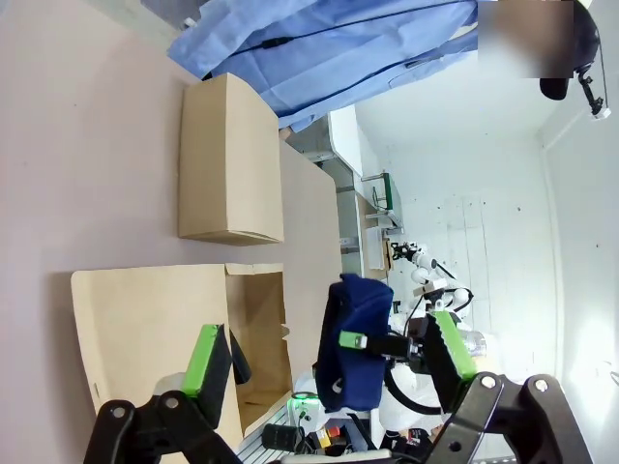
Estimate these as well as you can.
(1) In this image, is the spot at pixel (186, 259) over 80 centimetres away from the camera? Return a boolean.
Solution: false
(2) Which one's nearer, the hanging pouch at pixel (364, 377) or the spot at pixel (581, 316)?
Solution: the hanging pouch at pixel (364, 377)
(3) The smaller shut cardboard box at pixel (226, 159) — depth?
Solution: ~45.7 centimetres
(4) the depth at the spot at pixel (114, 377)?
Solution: ~28.6 centimetres
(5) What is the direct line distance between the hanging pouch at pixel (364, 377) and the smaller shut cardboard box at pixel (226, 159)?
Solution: ~35.9 centimetres
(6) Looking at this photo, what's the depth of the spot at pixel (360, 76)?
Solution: ~77.1 centimetres
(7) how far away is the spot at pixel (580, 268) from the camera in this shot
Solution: ~270.3 centimetres
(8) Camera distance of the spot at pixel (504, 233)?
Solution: ~327.5 centimetres
